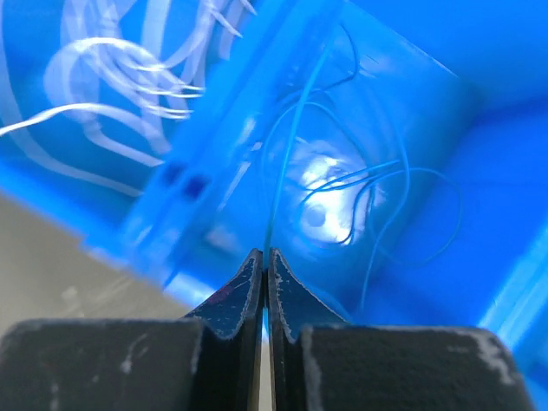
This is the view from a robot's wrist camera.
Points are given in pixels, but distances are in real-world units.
The vector from the point at (499,233) to the point at (290,50) has a length of thirteen centimetres.
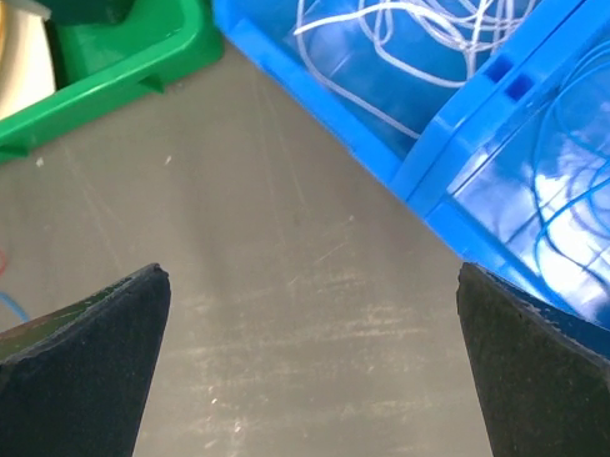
The vector from the point at (308,227) to the point at (163,315) has a length of nineteen centimetres.
